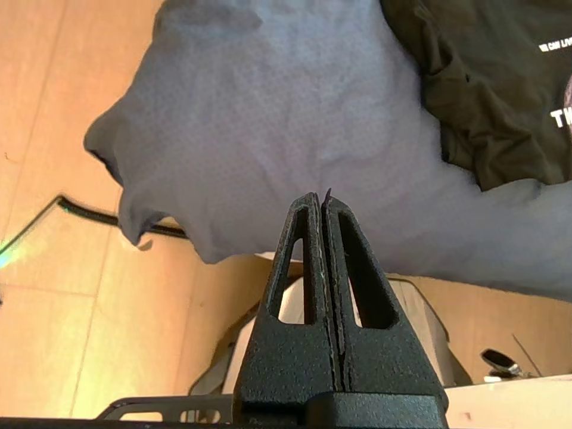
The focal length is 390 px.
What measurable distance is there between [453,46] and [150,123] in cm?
31.7

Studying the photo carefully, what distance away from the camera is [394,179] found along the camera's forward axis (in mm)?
385

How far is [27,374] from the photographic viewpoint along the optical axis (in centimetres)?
83.6

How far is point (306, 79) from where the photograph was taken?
382 mm

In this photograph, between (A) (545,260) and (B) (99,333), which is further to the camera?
(B) (99,333)

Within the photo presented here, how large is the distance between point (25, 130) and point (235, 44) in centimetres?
82.3

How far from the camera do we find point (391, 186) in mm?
386

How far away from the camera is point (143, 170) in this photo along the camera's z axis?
16.43 inches

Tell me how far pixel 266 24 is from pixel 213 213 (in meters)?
0.203

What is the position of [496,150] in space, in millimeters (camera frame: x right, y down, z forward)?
(205, -62, 375)

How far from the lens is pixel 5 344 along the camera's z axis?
84.2cm

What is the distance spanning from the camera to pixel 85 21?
1027 mm

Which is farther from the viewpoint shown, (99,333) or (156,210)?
(99,333)

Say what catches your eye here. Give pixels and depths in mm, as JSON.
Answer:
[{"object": "T-shirt", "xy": [499, 89], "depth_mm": 390}]

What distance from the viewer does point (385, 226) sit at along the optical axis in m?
0.400

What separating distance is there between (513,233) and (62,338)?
923 mm

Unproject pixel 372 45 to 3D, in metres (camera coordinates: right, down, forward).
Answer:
(0.088, -0.171, 0.392)
